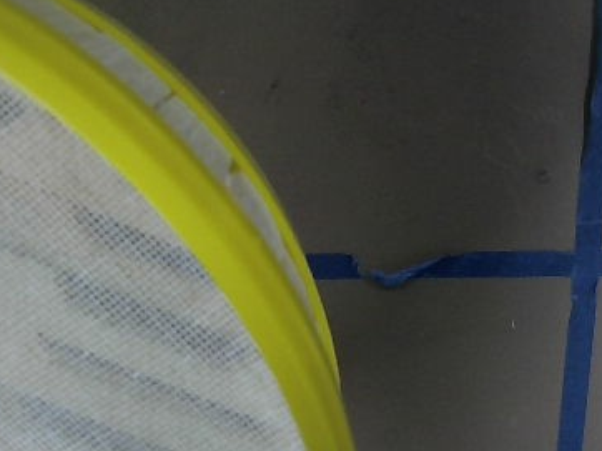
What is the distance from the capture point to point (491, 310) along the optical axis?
0.942ft

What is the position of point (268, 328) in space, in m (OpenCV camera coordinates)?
(-0.005, 0.016, 0.116)

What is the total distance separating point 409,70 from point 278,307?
0.169m

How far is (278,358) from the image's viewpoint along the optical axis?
0.118 metres

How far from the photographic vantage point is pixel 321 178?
0.275 meters

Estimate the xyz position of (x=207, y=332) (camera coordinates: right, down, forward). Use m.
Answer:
(-0.018, 0.021, 0.149)

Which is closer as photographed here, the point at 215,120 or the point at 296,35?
the point at 215,120

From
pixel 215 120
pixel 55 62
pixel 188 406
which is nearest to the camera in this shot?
pixel 55 62

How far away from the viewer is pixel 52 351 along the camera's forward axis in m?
0.153

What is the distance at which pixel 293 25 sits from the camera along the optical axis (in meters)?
0.263

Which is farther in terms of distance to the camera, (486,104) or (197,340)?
(486,104)

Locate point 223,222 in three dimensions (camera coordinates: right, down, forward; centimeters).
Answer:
(-1.1, 0.0, 11.2)

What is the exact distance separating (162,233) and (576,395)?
0.211m

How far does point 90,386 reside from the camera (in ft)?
0.507

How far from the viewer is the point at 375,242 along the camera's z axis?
280 mm

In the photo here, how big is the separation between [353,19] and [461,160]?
2.43 inches

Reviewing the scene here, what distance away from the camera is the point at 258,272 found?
114 millimetres

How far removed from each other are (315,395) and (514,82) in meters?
0.180

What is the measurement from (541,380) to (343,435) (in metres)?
0.189

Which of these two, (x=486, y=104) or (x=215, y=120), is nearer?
(x=215, y=120)

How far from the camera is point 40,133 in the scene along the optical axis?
13.7 cm

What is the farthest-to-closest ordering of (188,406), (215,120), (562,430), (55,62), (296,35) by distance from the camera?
(562,430) → (296,35) → (188,406) → (215,120) → (55,62)

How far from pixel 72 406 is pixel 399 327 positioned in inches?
6.17
